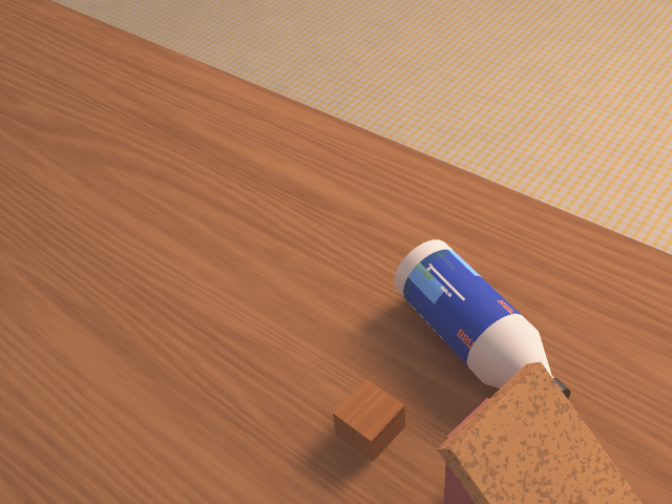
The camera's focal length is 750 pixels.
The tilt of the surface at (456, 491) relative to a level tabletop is 90 deg.
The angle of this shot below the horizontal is 46 deg.
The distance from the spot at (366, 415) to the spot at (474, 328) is 4in.
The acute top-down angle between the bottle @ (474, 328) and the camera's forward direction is 27 deg.
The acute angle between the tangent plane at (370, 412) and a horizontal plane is 0 deg.
